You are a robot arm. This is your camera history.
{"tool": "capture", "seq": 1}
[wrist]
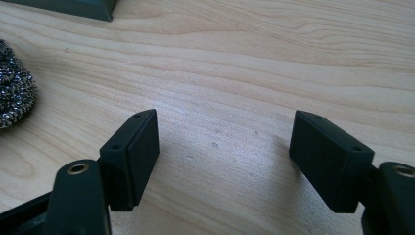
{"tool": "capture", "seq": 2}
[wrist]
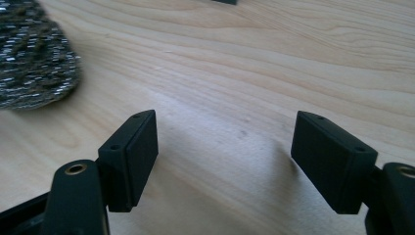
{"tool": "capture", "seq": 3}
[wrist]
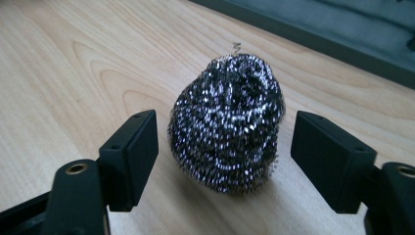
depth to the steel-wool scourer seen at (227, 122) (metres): 0.084
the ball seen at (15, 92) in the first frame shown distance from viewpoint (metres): 0.106
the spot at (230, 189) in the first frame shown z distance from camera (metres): 0.098
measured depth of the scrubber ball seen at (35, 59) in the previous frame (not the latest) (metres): 0.107
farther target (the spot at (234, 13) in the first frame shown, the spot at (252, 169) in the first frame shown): spot at (234, 13) in the first frame shown
